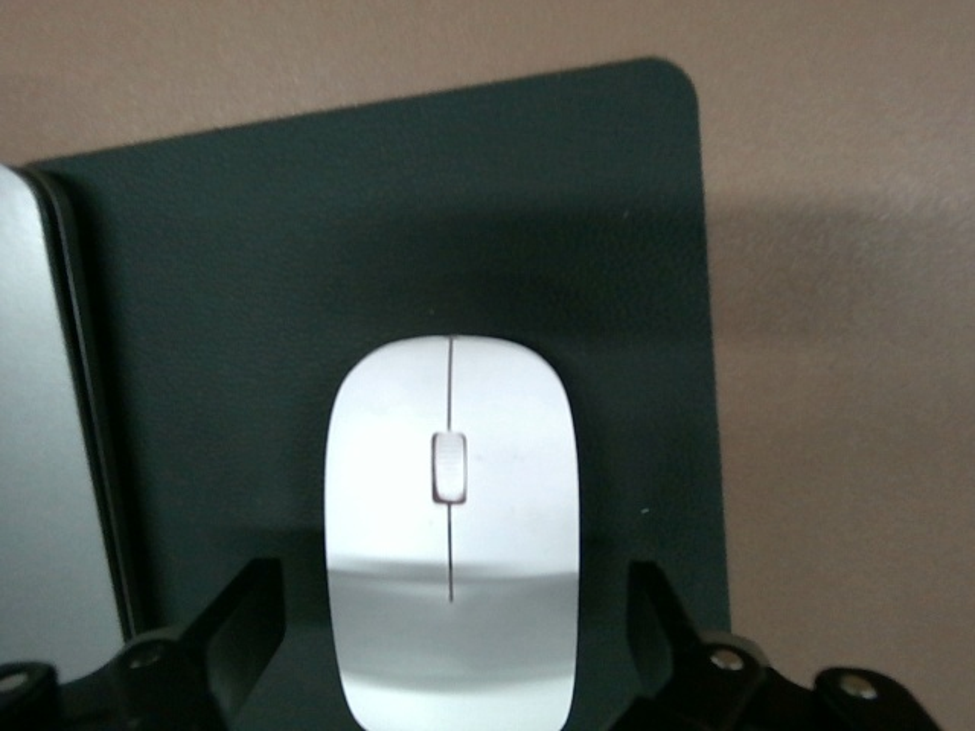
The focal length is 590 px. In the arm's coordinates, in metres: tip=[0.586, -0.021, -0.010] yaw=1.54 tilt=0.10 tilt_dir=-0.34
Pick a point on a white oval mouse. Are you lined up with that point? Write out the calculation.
White oval mouse: at (451, 475)
Where the gripper would land: (455, 595)
Offset right in the image ~ 0.003 m
Offset up in the image ~ 0.043 m
Image right, in the arm's axes = (cos(yaw), sin(yaw)) = (cos(1.54), sin(1.54)) = (0.031, 1.000)
Image up, in the arm's axes = (-sin(yaw), cos(yaw)) = (-1.000, 0.031)
Move = offset right * image right + offset up * image up = 0.003 * (0.031, 1.000) + 0.043 * (-1.000, 0.031) = (-0.043, 0.004) m
Goal = tip + move = (0.586, -0.021) + (-0.043, 0.004) = (0.543, -0.017) m
Distance to move = sqrt((-0.043)**2 + 0.004**2) = 0.043 m
Lined up (within 0.02 m)? 0.043 >= 0.02, so no
